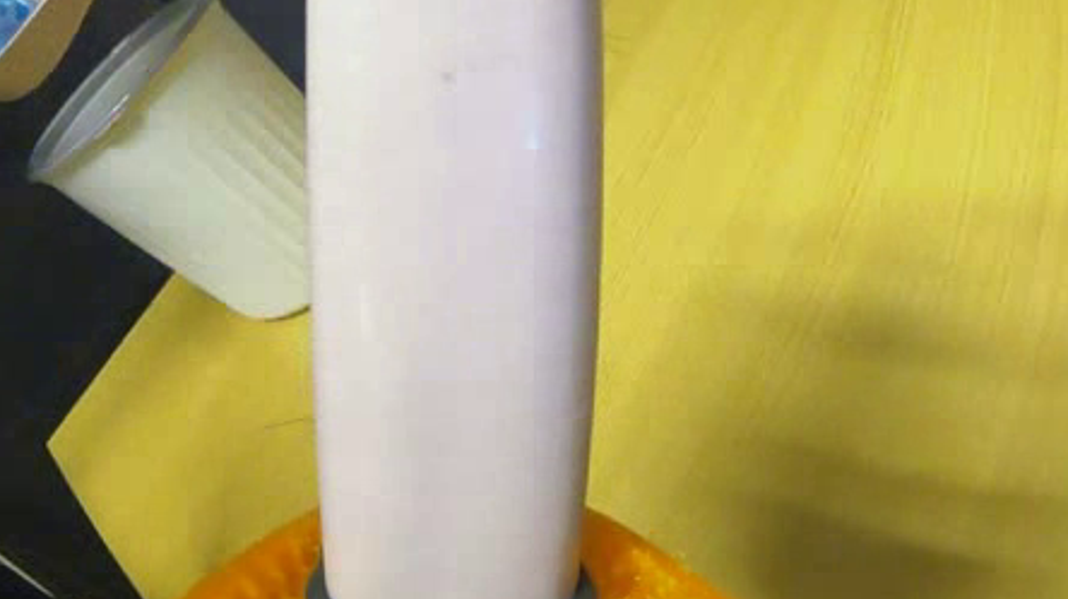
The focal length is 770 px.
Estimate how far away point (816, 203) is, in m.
0.382
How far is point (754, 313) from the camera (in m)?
0.363
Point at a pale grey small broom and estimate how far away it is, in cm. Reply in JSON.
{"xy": [455, 265], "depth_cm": 8.3}
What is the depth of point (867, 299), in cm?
32.3
